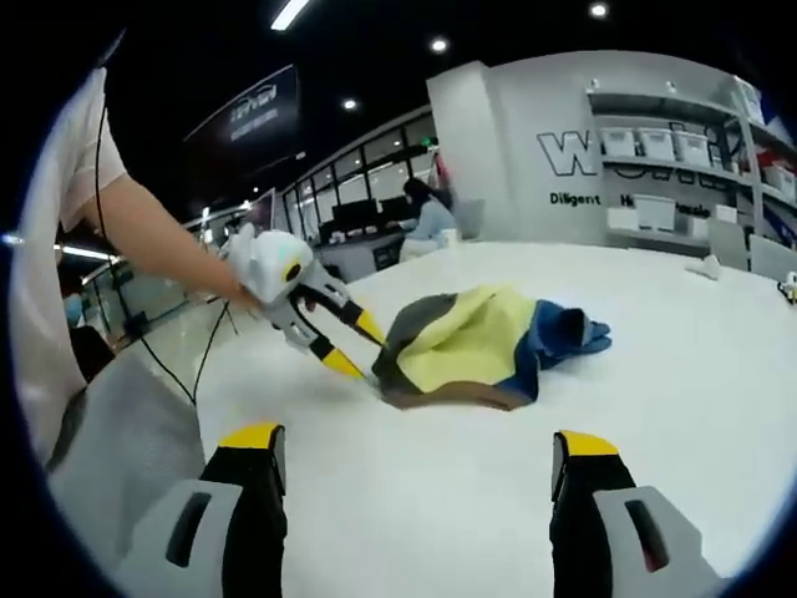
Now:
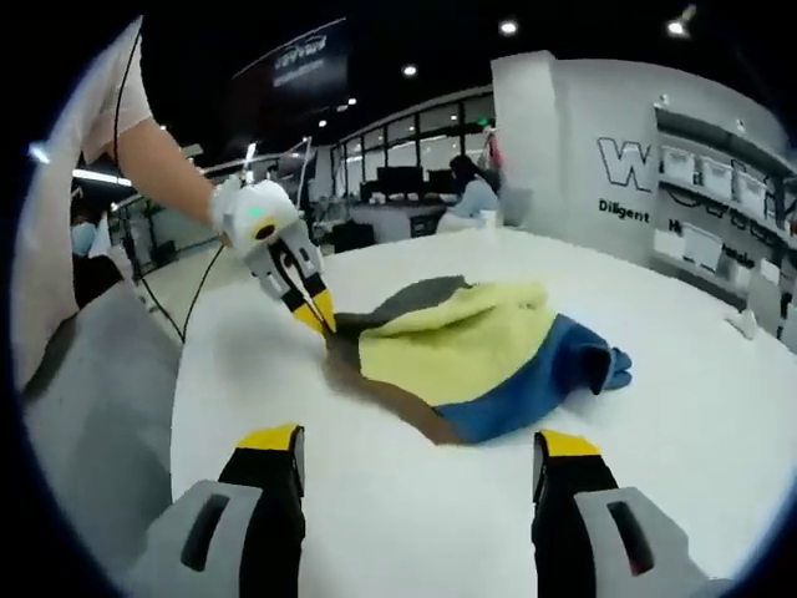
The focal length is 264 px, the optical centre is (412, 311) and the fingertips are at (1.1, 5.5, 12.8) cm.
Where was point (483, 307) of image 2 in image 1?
[479, 305]
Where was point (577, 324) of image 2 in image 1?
[555, 305]
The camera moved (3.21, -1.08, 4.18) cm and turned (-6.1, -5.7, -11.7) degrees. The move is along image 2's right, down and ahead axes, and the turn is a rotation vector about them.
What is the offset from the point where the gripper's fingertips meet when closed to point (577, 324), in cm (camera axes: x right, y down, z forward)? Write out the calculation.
Same point in image 1: (555, 305)
Lens distortion: too large to triangulate
Depth ≈ 24.3 cm
Right of the camera ≈ 17.5 cm
Down from the camera ≈ 1.4 cm
From the fingertips = (right, down, depth) - fingertips = (17.5, 1.4, 24.3) - (1.1, 5.5, 12.8) = (16.4, -4.1, 11.5) cm
Would the fingertips close on that exact spot? no
